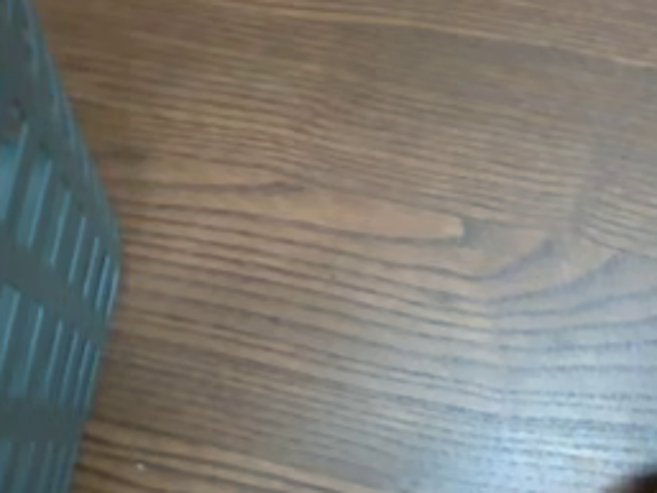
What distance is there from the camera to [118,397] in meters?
0.35

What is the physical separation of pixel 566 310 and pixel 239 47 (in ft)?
0.63

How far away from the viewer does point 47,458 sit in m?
0.27

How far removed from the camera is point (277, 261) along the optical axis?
0.37m

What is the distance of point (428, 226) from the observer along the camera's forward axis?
37.1 centimetres

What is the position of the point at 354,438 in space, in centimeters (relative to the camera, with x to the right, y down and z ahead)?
(1.1, 8.1, 34.6)

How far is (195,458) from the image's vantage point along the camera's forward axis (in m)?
0.34

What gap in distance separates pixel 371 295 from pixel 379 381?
3.8 centimetres

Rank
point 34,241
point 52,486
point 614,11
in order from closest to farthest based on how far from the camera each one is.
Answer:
point 34,241 < point 52,486 < point 614,11

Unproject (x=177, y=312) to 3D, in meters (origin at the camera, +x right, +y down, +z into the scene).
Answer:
(-0.066, 0.029, 0.361)

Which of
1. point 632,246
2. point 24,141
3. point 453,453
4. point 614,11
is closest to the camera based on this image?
point 24,141

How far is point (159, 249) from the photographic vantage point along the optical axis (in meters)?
0.37

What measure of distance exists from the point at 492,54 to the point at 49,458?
0.26 metres

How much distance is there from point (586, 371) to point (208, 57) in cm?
22.1

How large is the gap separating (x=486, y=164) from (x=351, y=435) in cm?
13.5

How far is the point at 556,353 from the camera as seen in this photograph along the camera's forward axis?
0.36 m

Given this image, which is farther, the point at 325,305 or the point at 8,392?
the point at 325,305

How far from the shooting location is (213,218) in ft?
1.22

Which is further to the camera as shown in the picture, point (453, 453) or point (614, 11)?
point (614, 11)

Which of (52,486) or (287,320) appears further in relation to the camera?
(287,320)

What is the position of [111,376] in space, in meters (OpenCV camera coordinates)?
(-0.094, 0.057, 0.354)

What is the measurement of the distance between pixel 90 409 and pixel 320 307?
10.8 cm

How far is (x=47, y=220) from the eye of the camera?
22.6 cm
